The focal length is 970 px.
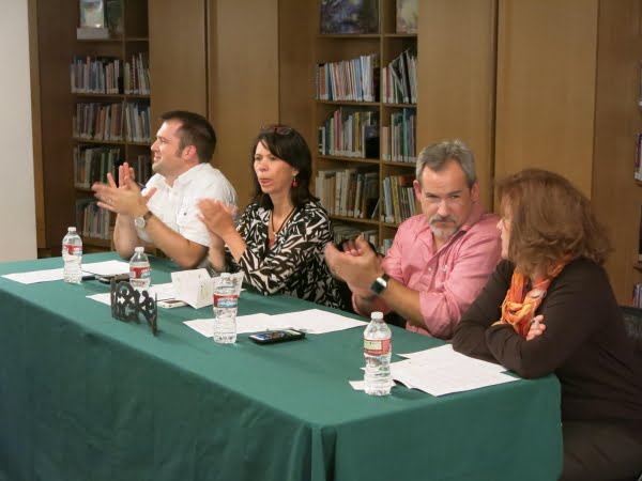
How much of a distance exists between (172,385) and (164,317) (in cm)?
57

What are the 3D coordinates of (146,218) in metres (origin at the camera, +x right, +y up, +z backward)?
(-0.72, 0.09, -3.99)

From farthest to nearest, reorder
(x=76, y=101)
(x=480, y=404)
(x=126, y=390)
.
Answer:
1. (x=76, y=101)
2. (x=126, y=390)
3. (x=480, y=404)

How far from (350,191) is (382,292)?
3028 millimetres

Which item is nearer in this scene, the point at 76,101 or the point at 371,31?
the point at 371,31

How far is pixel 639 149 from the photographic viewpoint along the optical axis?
427 centimetres

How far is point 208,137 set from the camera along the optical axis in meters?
4.39

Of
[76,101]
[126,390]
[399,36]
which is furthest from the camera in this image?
[76,101]

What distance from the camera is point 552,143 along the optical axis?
4.43 m

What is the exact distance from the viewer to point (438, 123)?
16.4 feet

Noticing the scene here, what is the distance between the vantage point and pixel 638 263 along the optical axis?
14.5ft

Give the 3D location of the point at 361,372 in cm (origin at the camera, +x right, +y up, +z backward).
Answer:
(10, -34, -250)

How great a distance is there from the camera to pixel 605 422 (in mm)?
2574

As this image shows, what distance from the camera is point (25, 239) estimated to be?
20.1 feet

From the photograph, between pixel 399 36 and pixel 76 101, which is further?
pixel 76 101

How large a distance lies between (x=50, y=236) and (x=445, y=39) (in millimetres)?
3841

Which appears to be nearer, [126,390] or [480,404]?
[480,404]

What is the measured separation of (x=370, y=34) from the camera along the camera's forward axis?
5766 mm

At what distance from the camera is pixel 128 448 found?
2.84m

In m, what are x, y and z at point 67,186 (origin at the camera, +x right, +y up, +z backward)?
(-1.97, 0.42, -7.60)

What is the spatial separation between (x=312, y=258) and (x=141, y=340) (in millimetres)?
905

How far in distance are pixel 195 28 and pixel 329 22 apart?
976 millimetres

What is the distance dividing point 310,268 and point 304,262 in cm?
10
